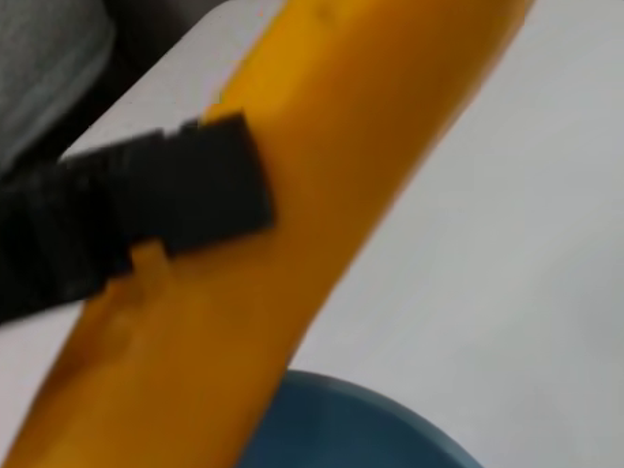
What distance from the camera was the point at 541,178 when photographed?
0.448m

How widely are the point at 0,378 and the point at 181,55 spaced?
0.355 m

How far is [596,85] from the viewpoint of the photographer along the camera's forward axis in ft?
1.587

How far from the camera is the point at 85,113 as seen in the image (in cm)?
84.6

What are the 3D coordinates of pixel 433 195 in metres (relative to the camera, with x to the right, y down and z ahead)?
(0.070, -0.022, 0.473)

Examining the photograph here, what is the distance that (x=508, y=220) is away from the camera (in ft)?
1.428

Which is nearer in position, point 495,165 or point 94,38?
point 495,165

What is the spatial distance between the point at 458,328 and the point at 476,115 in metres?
0.166

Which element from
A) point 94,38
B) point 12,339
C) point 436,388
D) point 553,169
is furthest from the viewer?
point 94,38

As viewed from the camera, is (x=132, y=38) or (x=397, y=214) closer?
(x=397, y=214)

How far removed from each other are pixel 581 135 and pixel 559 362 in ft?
0.501

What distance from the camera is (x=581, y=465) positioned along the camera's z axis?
1.068 feet

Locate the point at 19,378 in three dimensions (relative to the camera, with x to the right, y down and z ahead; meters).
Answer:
(-0.170, 0.085, 0.494)

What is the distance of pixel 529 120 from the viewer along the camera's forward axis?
48.6cm

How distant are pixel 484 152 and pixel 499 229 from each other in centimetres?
6.7

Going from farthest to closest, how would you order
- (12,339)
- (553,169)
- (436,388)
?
1. (12,339)
2. (553,169)
3. (436,388)

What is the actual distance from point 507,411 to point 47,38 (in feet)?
1.892

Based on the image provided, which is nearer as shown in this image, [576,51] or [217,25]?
[576,51]

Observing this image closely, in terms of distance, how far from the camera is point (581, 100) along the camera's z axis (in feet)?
1.574

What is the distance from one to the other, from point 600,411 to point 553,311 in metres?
0.058

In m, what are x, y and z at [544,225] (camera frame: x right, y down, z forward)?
(0.120, -0.004, 0.422)

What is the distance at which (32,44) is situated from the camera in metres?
0.751

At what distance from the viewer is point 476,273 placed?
41.9 centimetres
